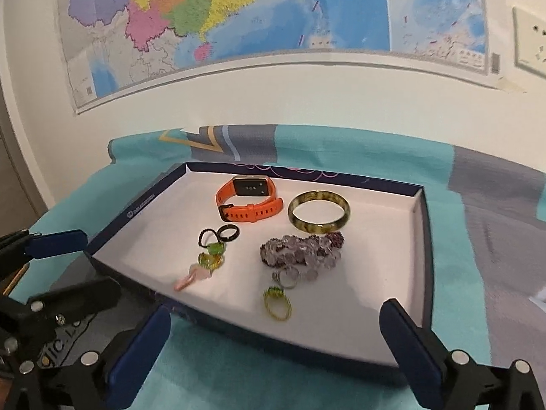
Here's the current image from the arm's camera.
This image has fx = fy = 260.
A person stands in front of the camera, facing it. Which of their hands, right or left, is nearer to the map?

right

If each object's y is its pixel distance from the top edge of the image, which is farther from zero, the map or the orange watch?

the orange watch

